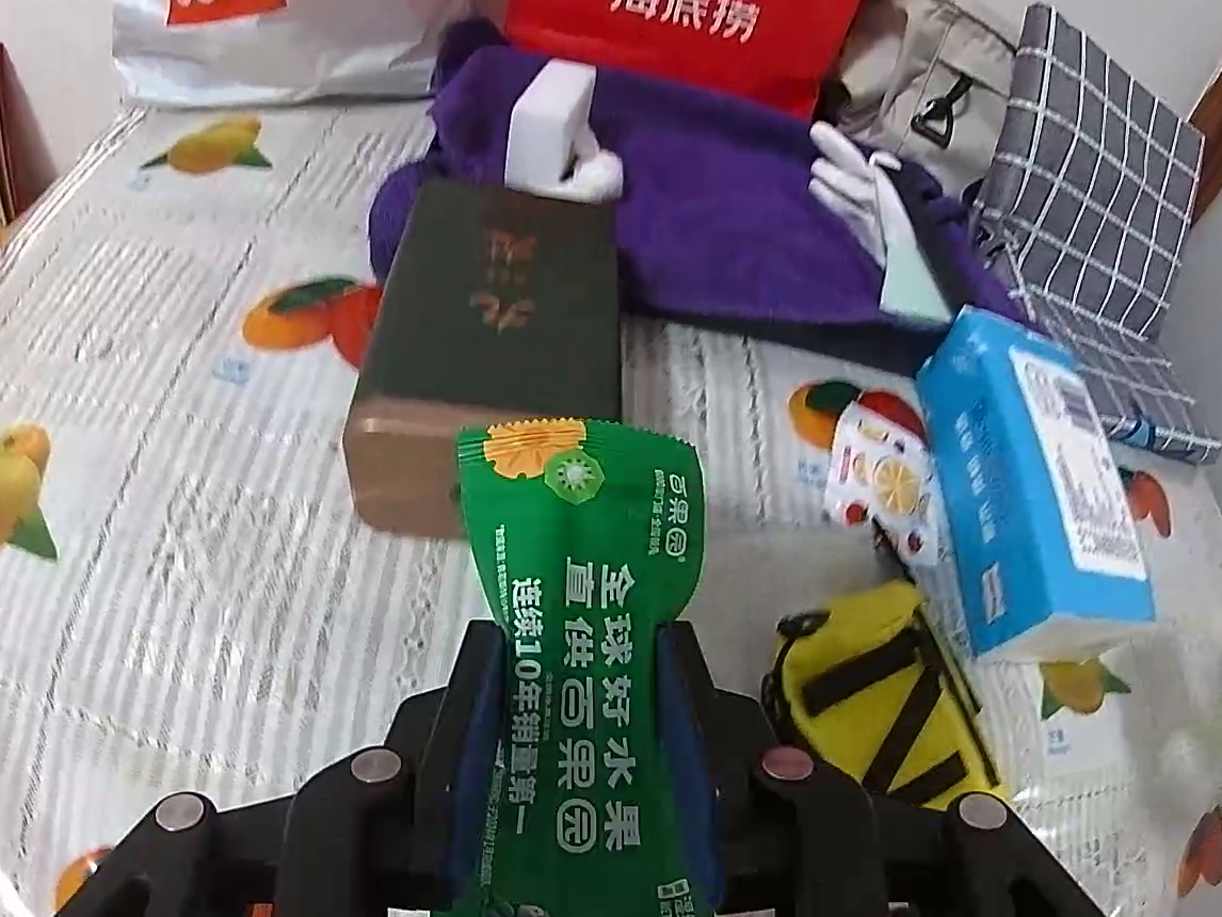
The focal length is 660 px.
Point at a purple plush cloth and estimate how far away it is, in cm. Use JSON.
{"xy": [696, 204], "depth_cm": 35.4}
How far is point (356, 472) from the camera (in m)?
0.186
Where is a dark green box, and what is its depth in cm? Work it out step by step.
Location: (504, 332)
Edge pixels: (368, 346), (621, 393)
Size in pixels = sqrt((621 - 368)**2 + (393 - 346)**2) = 257 px
True size ~ 7.5 cm
Depth = focal length * true size / size in pixels = 660 * 7.5 / 257 = 19.3 cm
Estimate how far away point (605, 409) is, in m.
0.185
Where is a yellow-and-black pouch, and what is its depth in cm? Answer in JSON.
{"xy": [888, 705], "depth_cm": 20.0}
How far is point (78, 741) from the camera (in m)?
0.153
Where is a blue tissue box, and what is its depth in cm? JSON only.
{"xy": [1027, 481], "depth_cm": 21.9}
